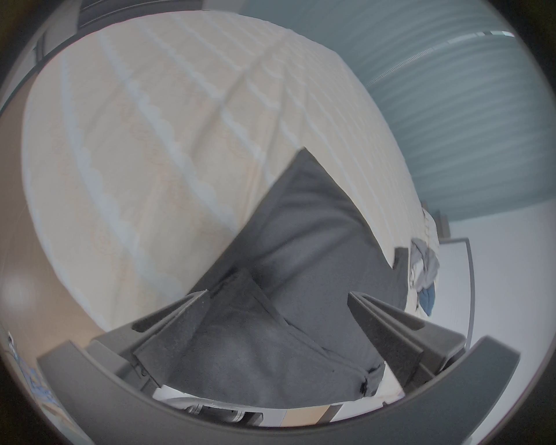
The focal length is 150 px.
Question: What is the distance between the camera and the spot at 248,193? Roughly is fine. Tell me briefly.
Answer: About 15 cm.

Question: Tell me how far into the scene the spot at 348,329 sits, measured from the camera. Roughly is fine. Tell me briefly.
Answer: It's 21 cm away.

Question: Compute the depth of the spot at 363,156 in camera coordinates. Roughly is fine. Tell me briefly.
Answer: About 34 cm from the camera.

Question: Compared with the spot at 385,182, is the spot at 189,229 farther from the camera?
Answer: no

